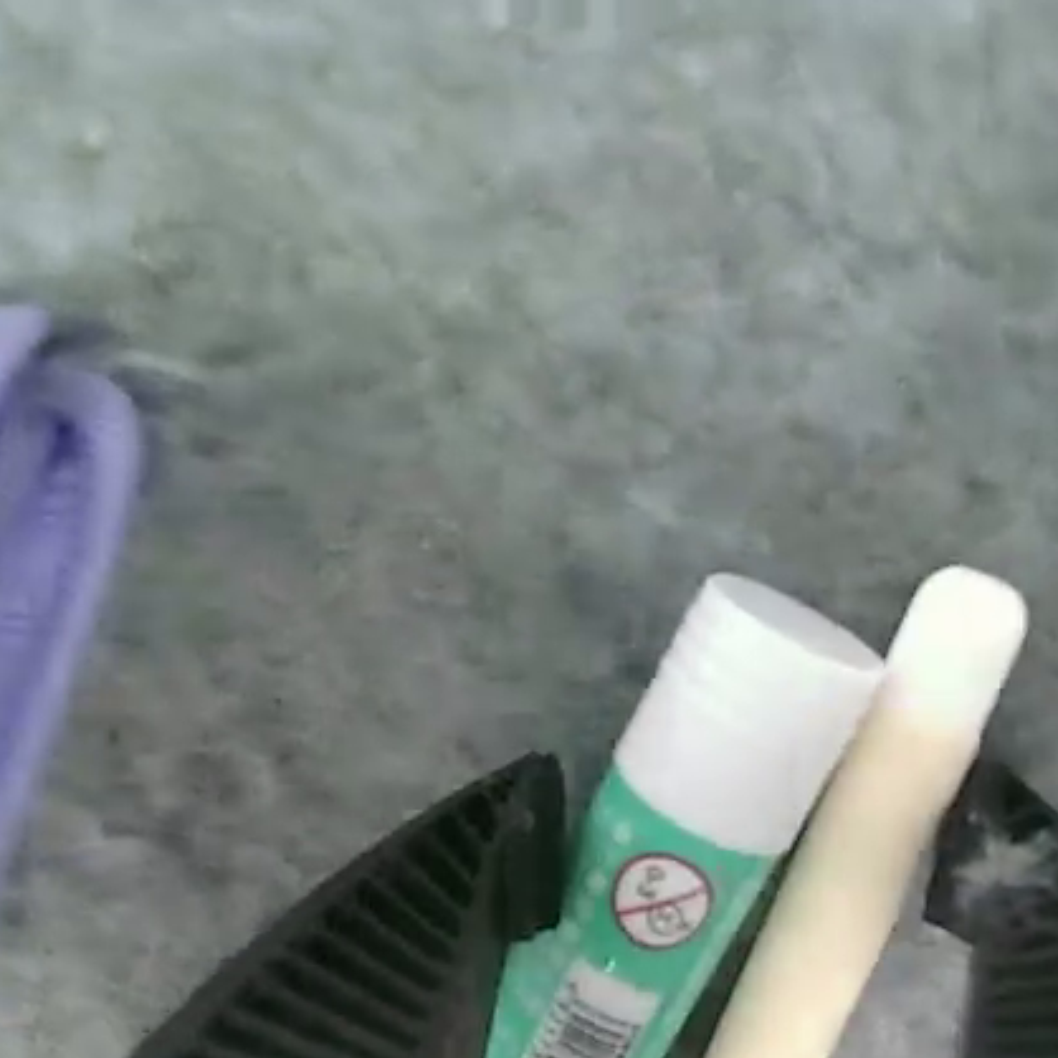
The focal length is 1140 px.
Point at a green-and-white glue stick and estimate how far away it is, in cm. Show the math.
Pixel: (687, 839)
Opposite edges: (570, 878), (722, 958)
Size in the image = sqrt((722 - 570)**2 + (958 - 878)**2) = 172 px
Physical size ~ 1.8 cm
Depth = focal length * physical size / size in the image = 1140 * 1.8 / 172 = 11.9 cm
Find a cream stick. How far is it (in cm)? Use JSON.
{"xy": [877, 788], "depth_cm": 11.8}
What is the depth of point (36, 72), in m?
0.129
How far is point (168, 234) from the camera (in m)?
0.129
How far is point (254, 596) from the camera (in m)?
0.134
